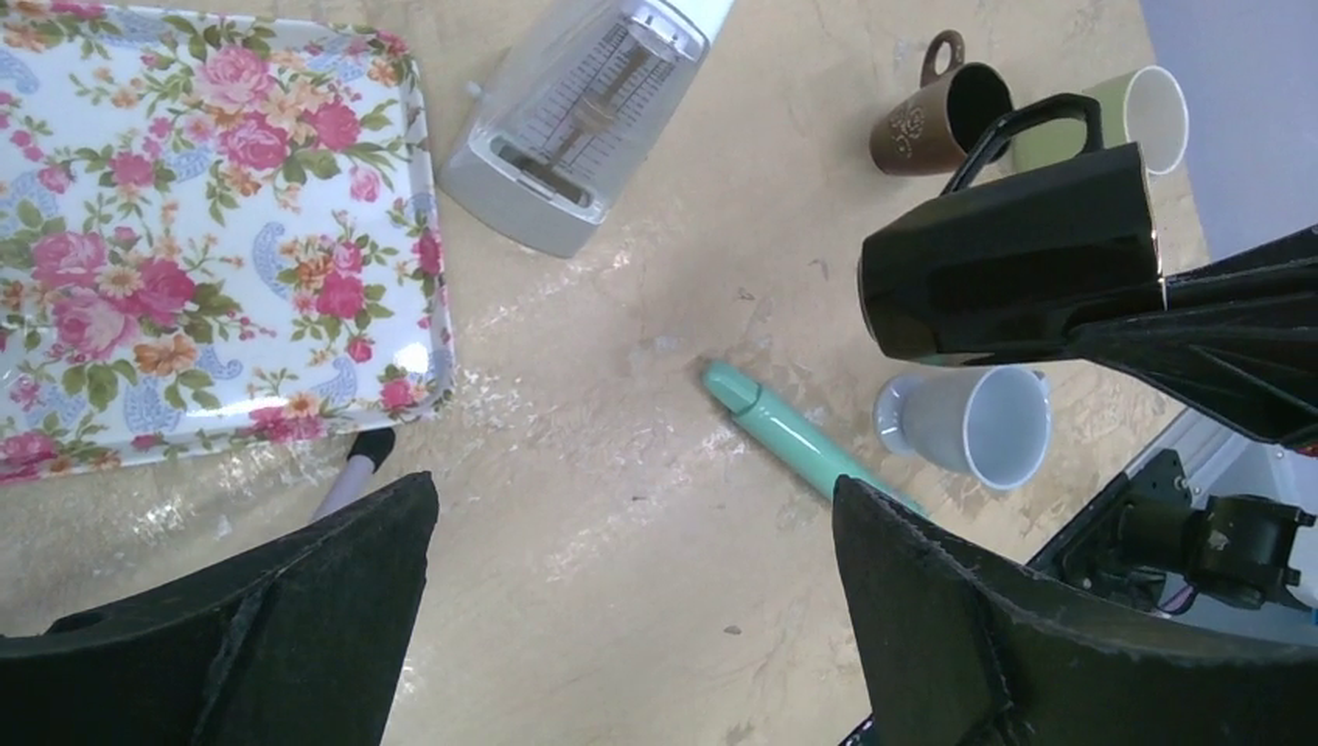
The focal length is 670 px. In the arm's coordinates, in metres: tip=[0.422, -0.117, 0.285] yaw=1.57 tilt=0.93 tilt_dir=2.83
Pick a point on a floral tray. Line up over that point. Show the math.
Floral tray: pixel (226, 302)
Going straight down, the gripper lands at: (474, 429)
Error right in the image: about -0.127 m
Error up in the image: about 0.068 m
Image right, in the arm's axes = (cos(yaw), sin(yaw)) = (cos(1.57), sin(1.57)) = (0.001, 1.000)
Image up, in the arm's axes = (-sin(yaw), cos(yaw)) = (-1.000, 0.001)
Move = error right * image right + error up * image up = -0.127 * (0.001, 1.000) + 0.068 * (-1.000, 0.001) = (-0.068, -0.127) m
New position = tip + move = (0.422, -0.117) + (-0.068, -0.127) = (0.354, -0.244) m
Distance to move = sqrt((-0.068)^2 + (-0.127)^2) = 0.144 m
Lined up before moving (within 0.02 m)? 0.144 >= 0.02, so no
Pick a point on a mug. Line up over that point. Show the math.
Mug: pixel (922, 139)
Going straight down, the gripper lands at: (474, 429)
Error right in the image: about 0.285 m
Error up in the image: about 0.198 m
Image right, in the arm's axes = (cos(yaw), sin(yaw)) = (cos(1.57), sin(1.57)) = (0.001, 1.000)
Image up, in the arm's axes = (-sin(yaw), cos(yaw)) = (-1.000, 0.001)
Move = error right * image right + error up * image up = 0.285 * (0.001, 1.000) + 0.198 * (-1.000, 0.001) = (-0.198, 0.285) m
New position = tip + move = (0.422, -0.117) + (-0.198, 0.285) = (0.224, 0.168) m
Distance to move = sqrt((-0.198)^2 + 0.285^2) = 0.347 m
Lined up before moving (within 0.02 m)? 0.347 >= 0.02, so no
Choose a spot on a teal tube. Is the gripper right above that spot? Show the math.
Teal tube: pixel (767, 415)
Going straight down, the gripper lands at: (474, 429)
Error right in the image: about 0.185 m
Error up in the image: about 0.008 m
Image right, in the arm's axes = (cos(yaw), sin(yaw)) = (cos(1.57), sin(1.57)) = (0.001, 1.000)
Image up, in the arm's axes = (-sin(yaw), cos(yaw)) = (-1.000, 0.001)
Move = error right * image right + error up * image up = 0.185 * (0.001, 1.000) + 0.008 * (-1.000, 0.001) = (-0.008, 0.185) m
New position = tip + move = (0.422, -0.117) + (-0.008, 0.185) = (0.414, 0.068) m
Distance to move = sqrt((-0.008)^2 + 0.185^2) = 0.185 m
Lined up (within 0.02 m)? 0.185 >= 0.02, so no
